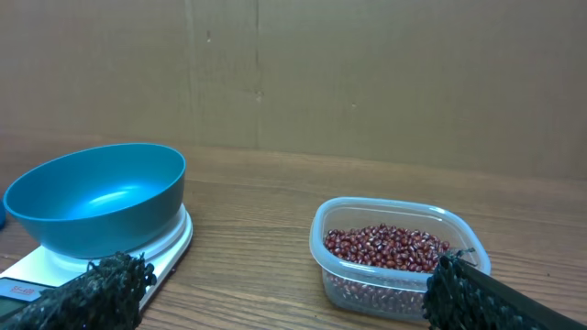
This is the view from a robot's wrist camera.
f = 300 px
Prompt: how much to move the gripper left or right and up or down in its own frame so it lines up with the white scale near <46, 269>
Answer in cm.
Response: Shift 24.9 cm left and 15.1 cm down.

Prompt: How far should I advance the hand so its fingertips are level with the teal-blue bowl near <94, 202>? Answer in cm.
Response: The teal-blue bowl near <94, 202>: 24.2 cm.

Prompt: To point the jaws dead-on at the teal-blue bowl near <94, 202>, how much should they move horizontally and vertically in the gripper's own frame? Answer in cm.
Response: Move 24.7 cm left and 12.6 cm down.

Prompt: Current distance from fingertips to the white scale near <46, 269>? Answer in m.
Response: Around 0.329 m, I'd say.

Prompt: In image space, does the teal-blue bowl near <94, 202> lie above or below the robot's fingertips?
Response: In the image, the teal-blue bowl near <94, 202> is above the robot's fingertips.

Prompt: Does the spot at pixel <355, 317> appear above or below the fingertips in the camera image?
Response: In the camera image, the spot at pixel <355, 317> is below the fingertips.

